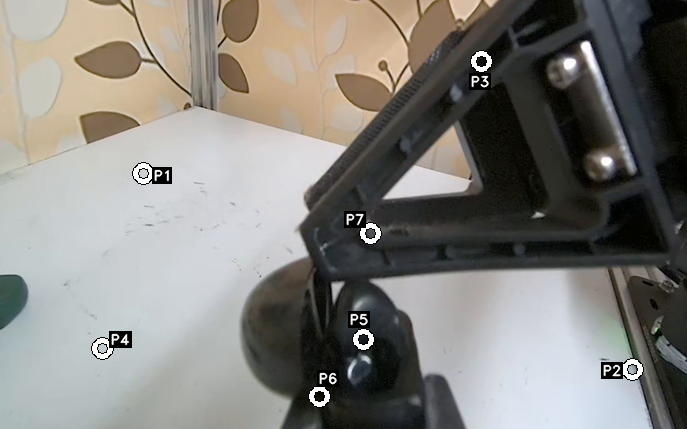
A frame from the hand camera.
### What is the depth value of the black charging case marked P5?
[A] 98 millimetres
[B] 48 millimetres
A

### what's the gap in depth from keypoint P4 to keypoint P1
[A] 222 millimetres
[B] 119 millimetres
A

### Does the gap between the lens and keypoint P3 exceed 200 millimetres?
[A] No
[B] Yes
A

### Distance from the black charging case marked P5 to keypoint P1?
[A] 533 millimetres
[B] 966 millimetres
A

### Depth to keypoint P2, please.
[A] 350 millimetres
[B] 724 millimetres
A

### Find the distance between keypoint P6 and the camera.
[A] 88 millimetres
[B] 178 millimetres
A

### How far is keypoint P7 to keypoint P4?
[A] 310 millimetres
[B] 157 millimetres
A

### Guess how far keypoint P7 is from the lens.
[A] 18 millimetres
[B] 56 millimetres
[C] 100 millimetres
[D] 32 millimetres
C

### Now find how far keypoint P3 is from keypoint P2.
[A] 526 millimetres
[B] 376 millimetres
B

